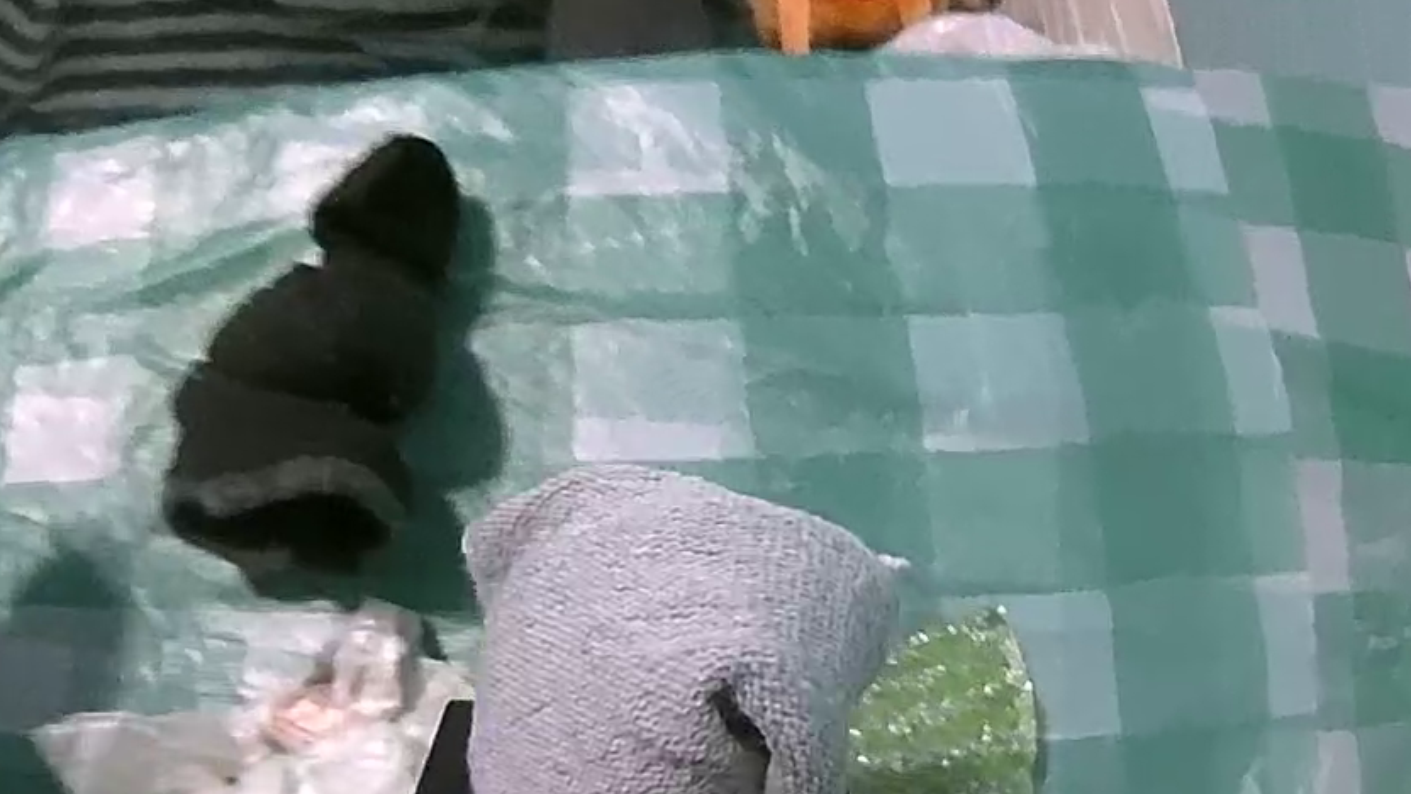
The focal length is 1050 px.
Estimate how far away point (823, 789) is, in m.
0.089
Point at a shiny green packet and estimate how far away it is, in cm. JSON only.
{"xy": [955, 755], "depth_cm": 17.6}
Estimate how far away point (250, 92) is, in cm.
43.8
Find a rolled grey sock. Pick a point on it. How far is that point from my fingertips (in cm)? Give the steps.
Where the fingertips would meet: pixel (638, 768), depth ≈ 12.9 cm
Rolled grey sock: pixel (675, 721), depth ≈ 8.6 cm
Ahead = object depth − fingertip depth = 8.6 − 12.9 = -4.3 cm
Right of the fingertips ≈ 0.3 cm
Down from the fingertips ≈ -1.6 cm
Total distance = √(ahead² + right² + down²) = √((-4.3)² + 0.3² + (-1.6)²) = 4.6 cm
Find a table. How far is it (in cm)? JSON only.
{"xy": [1184, 433], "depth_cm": 20.0}
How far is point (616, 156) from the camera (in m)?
0.228
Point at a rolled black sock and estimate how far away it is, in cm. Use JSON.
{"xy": [336, 382], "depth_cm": 18.3}
